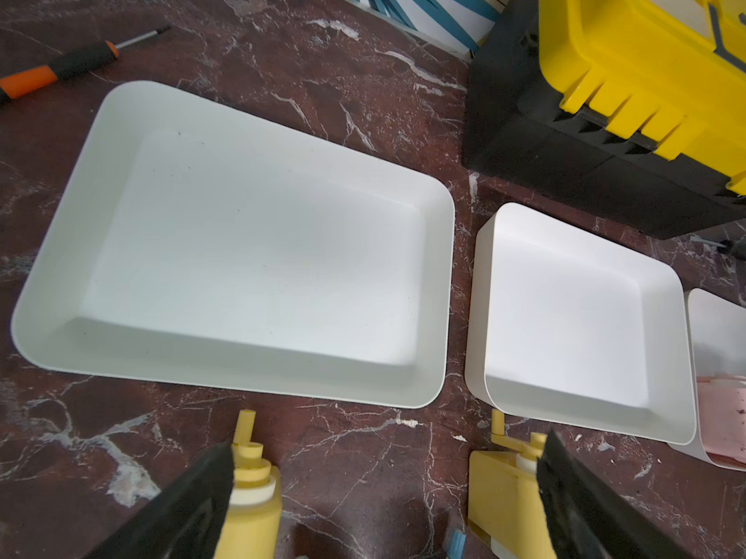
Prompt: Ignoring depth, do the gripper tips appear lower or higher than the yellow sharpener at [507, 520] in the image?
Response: Higher.

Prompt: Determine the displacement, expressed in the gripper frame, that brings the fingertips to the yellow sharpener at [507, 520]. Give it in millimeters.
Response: Right by 89 millimetres; down by 162 millimetres; forward by 66 millimetres.

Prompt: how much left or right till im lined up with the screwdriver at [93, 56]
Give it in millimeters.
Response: Left by 224 millimetres.

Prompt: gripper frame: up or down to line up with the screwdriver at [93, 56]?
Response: Up.

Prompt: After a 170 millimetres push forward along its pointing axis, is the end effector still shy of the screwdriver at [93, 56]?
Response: Yep.

